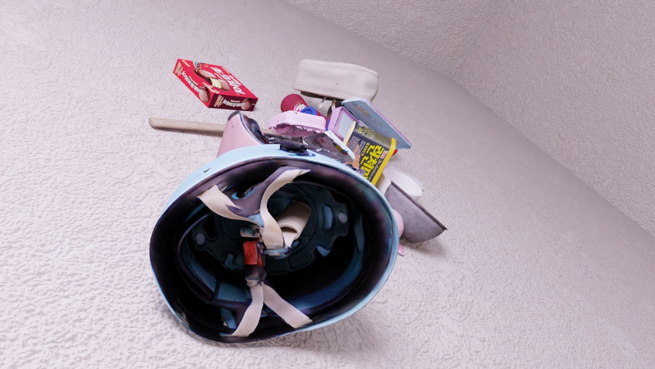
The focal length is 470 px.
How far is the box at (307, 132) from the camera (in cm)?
88.4
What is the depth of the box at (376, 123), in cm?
110.6
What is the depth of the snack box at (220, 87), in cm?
109.7
